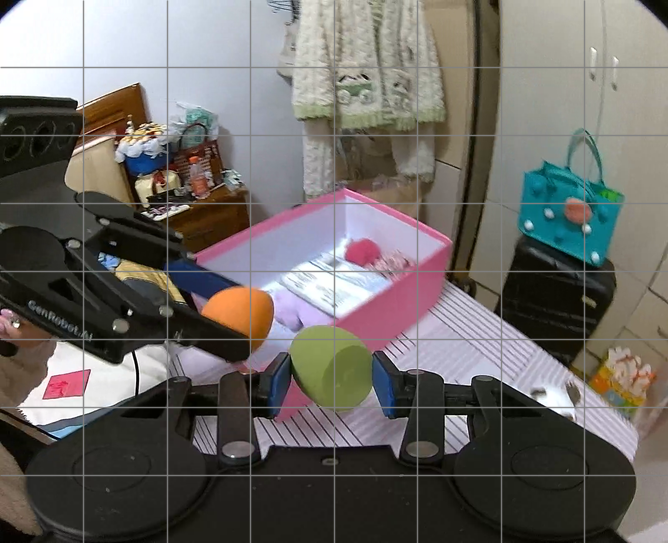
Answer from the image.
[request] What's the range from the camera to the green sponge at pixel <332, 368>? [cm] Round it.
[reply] Roughly 13 centimetres.
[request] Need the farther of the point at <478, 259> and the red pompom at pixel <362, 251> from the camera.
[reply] The point at <478, 259> is the farther one.
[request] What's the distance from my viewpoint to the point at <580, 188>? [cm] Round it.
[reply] Approximately 59 centimetres.
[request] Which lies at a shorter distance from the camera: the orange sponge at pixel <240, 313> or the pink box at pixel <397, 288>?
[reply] The orange sponge, by the look of it.
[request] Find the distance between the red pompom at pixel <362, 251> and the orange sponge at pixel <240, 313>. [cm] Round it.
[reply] Looks like 31 centimetres.
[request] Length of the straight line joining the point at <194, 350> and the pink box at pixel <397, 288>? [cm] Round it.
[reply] approx 28 centimetres
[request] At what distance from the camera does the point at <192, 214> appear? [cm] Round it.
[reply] Roughly 110 centimetres from the viewpoint.
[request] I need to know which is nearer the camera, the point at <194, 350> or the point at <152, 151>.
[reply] The point at <194, 350>, I think.
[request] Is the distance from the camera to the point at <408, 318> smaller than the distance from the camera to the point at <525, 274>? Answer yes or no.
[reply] yes
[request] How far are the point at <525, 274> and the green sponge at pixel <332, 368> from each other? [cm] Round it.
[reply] Around 88 centimetres, point to point.
